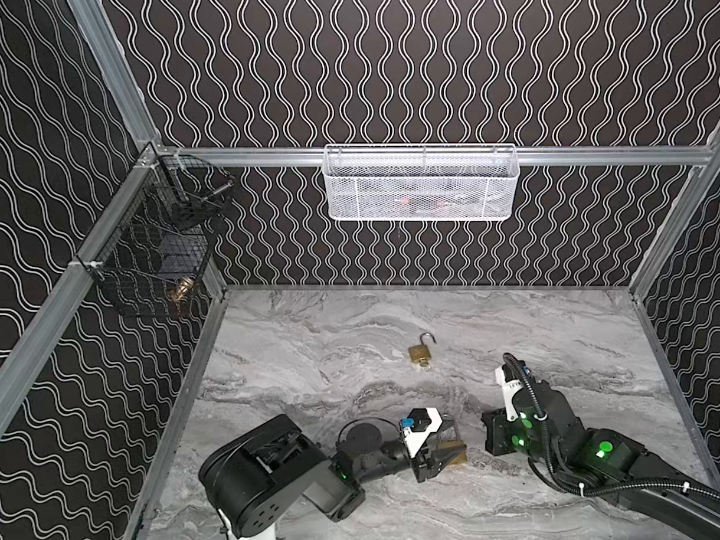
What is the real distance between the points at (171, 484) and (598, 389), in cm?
94.9
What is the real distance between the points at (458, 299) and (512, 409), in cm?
64.3
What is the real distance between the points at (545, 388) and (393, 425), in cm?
22.7
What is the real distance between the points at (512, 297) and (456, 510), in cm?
60.4
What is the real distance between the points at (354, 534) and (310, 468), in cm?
38.9
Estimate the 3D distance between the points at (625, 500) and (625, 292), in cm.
85.0
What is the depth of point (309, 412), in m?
0.988
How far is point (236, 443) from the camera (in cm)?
52.0
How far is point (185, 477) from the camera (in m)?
0.898
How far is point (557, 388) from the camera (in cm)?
103.4
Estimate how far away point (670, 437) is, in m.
0.952
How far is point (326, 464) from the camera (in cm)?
52.8
